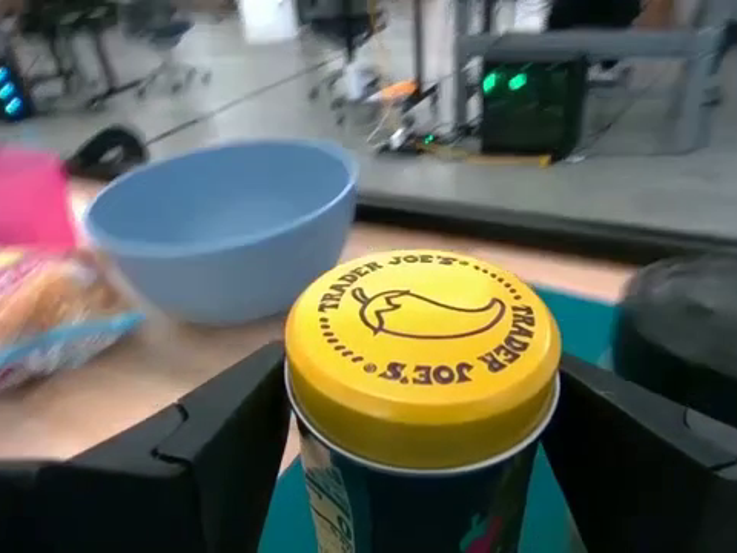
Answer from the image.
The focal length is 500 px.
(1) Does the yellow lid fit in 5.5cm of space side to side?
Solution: Yep
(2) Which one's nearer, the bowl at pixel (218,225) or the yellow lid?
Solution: yellow lid
